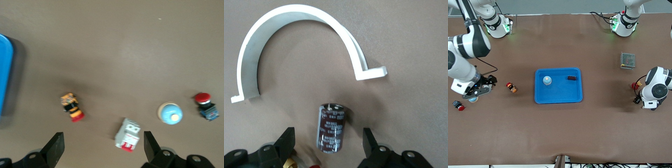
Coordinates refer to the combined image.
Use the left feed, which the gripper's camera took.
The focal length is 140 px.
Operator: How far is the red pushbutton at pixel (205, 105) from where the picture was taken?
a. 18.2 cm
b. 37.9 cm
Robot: b
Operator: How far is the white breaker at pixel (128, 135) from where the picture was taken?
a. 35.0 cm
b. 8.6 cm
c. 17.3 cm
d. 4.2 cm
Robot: a
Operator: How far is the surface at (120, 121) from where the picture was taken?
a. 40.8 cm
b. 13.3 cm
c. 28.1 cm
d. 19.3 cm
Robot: a
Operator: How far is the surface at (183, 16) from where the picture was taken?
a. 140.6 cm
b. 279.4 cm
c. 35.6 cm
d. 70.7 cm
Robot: c
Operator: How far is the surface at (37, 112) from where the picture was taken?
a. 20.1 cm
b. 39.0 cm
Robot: b
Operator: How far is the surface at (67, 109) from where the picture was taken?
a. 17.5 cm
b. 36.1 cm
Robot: b
